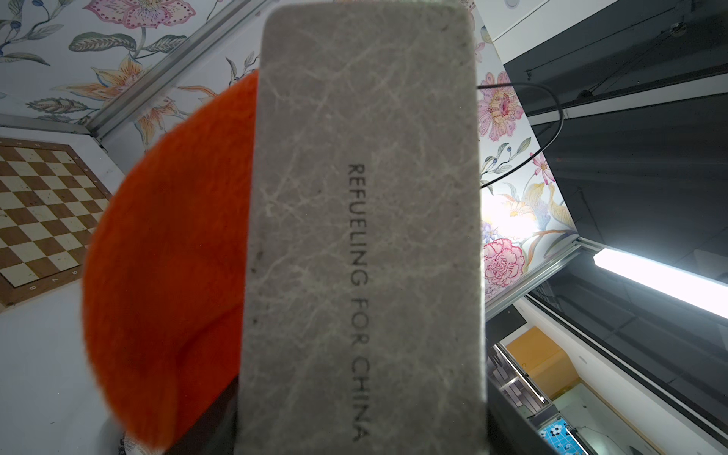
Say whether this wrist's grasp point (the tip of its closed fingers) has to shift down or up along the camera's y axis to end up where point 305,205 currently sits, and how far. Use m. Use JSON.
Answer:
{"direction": "up", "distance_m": 0.055}

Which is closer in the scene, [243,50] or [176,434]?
[176,434]

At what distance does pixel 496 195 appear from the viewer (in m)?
0.773

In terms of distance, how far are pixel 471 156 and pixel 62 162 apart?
27.18 inches

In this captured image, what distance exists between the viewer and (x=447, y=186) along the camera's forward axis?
0.241 ft

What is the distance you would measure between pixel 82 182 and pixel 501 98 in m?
0.974

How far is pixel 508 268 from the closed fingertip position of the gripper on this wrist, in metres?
0.879

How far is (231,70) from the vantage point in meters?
0.646

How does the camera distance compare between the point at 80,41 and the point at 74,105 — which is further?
the point at 74,105

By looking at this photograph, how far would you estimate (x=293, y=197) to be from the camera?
0.240ft

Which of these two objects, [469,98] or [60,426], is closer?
[469,98]

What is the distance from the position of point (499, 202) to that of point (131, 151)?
1018mm

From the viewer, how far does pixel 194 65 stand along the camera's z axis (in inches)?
24.74

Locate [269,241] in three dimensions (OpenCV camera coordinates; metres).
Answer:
(-0.026, 0.005, 0.071)

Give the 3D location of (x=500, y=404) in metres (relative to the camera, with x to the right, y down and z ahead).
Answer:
(0.043, 0.052, 0.078)

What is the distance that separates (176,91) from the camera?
0.640 metres

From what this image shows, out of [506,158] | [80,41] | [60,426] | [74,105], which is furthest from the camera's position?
[506,158]

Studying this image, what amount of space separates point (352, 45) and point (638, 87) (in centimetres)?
220.8

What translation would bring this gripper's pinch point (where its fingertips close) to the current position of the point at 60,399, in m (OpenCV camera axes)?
(-0.358, 0.148, 0.209)

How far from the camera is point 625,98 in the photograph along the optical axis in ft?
4.970

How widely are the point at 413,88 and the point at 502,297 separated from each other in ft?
3.008

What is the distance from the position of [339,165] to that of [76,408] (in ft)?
1.553

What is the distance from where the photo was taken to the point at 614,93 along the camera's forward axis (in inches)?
61.98

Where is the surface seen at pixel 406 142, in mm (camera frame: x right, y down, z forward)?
(13, -22, 75)

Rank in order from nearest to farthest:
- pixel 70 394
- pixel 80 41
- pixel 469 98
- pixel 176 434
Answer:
1. pixel 469 98
2. pixel 176 434
3. pixel 70 394
4. pixel 80 41

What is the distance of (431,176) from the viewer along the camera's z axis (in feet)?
0.244

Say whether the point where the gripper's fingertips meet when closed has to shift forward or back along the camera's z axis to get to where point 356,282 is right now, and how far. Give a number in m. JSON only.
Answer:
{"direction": "back", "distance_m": 0.024}
